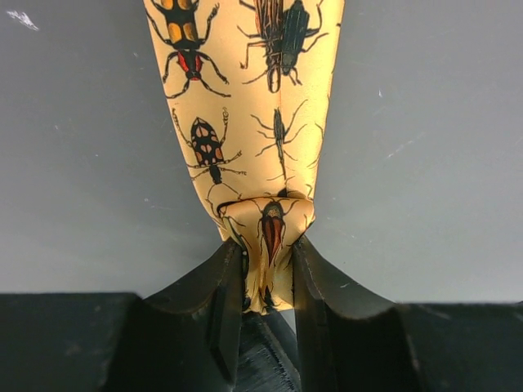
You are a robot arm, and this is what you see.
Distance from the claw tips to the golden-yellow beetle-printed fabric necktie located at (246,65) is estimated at 8.5 centimeters.
